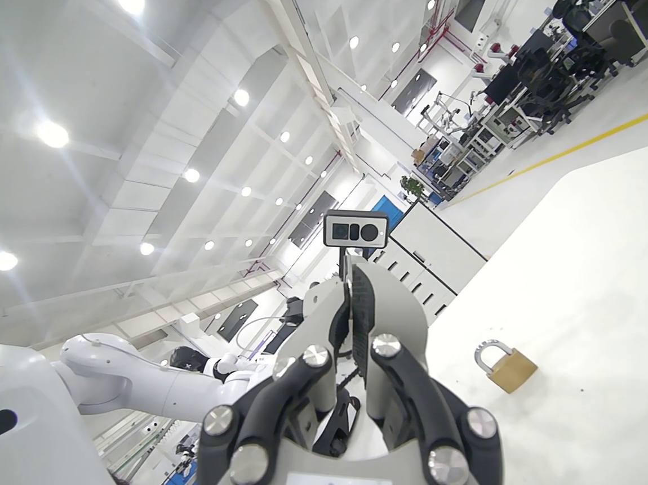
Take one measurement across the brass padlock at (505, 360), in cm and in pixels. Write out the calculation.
True size: about 4.3 cm
Edge pixels: (490, 379), (514, 349)
Apparent size = sqrt((514 - 490)^2 + (379 - 349)^2) = 38 px
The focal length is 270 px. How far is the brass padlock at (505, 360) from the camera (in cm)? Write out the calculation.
Depth = focal length * true size / apparent size = 270 * 4.3 / 38 = 30.6 cm
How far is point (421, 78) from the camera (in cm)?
647.9
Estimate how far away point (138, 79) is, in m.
2.927
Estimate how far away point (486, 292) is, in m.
0.495
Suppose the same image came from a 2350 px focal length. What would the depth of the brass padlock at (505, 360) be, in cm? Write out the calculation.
Depth = focal length * true size / apparent size = 2350 * 4.3 / 38 = 265.9 cm
